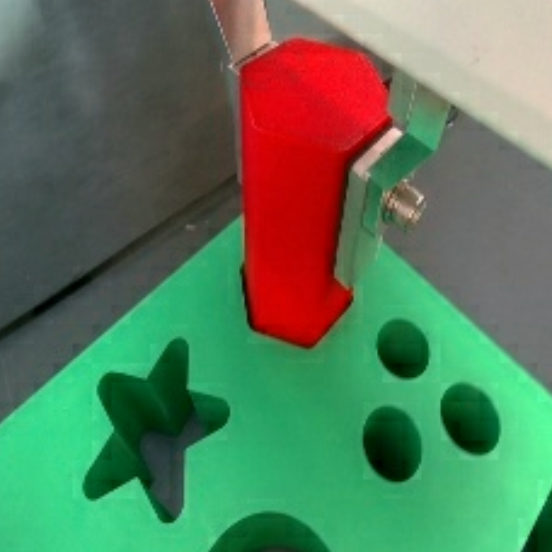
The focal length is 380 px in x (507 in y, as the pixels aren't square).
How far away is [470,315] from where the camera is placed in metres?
0.223

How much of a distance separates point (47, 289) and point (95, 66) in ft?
0.363

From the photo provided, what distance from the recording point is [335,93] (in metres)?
0.116

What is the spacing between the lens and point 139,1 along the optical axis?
0.250 m

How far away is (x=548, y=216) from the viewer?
0.840 feet

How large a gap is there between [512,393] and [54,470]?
0.179 meters

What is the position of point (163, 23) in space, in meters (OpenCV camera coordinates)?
(-0.076, -0.128, 0.257)

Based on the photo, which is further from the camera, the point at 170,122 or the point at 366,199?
the point at 170,122

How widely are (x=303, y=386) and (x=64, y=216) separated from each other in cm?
18.1

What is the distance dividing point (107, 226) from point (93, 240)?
0.012 m

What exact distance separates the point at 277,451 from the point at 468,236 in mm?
183

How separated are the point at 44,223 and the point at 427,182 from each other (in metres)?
0.260

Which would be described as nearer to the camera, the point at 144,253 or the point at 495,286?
the point at 495,286

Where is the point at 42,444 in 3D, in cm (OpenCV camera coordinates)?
(-9.3, 5.0, 14.8)

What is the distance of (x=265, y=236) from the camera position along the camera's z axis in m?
0.127

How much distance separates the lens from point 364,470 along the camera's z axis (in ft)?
0.449

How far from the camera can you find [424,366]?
16.6cm

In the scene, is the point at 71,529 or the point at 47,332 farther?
the point at 47,332

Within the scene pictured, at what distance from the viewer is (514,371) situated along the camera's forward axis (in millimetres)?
151

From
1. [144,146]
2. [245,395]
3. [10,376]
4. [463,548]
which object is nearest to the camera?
[463,548]

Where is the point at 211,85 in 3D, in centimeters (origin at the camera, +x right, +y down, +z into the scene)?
(-4.6, -10.1, 27.2)

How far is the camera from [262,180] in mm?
114

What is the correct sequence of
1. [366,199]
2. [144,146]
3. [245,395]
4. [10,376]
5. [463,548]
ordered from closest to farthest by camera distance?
[366,199] → [463,548] → [245,395] → [10,376] → [144,146]
